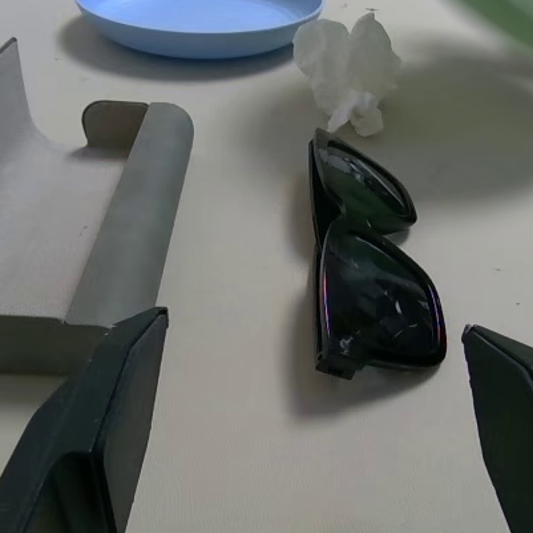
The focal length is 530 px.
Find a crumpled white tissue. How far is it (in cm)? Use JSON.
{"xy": [350, 68], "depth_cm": 30.2}
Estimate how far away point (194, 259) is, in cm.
22.0
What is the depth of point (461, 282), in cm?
21.9
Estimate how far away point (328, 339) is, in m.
0.168
